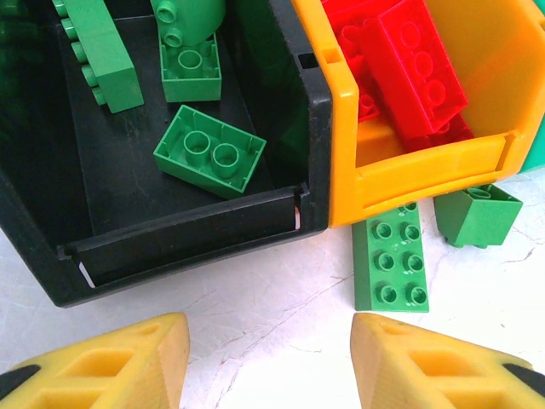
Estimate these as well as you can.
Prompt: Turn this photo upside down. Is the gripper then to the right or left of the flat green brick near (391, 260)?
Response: Right

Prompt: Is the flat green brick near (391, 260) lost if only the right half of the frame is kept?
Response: No

